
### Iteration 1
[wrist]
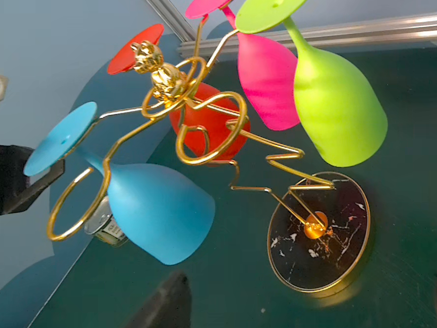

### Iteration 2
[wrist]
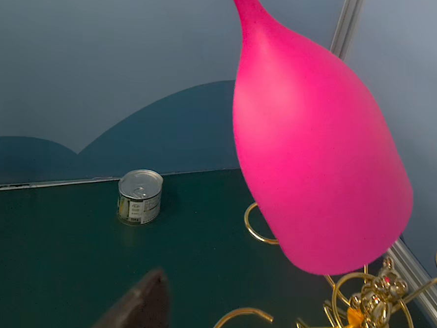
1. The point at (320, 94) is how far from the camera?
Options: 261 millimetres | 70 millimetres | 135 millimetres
135 millimetres
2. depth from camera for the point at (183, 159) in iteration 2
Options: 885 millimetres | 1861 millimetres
885 millimetres
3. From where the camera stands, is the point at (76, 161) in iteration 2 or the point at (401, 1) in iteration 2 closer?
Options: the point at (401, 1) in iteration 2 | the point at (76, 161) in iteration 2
the point at (401, 1) in iteration 2
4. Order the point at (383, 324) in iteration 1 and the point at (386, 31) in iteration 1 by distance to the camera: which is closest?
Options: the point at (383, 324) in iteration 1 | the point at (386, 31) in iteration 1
the point at (383, 324) in iteration 1
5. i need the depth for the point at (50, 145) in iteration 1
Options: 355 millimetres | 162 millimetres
355 millimetres
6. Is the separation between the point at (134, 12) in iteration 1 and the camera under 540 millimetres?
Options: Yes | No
No
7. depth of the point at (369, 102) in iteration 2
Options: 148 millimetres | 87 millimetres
148 millimetres
